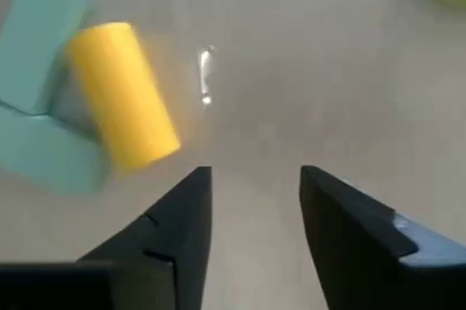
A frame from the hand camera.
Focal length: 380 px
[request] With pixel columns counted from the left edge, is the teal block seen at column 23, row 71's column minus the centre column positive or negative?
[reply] negative
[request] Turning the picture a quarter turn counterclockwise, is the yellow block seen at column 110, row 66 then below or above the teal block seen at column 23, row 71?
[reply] above
